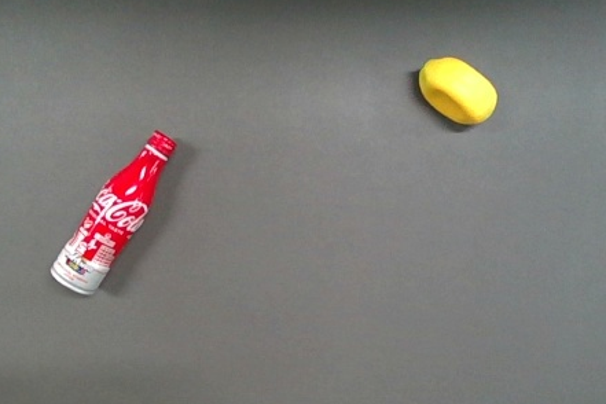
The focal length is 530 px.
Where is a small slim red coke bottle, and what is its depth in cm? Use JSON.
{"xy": [118, 210], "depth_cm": 52.8}
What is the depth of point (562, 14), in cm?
57.0
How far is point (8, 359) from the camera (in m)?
0.60
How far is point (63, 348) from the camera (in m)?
0.60
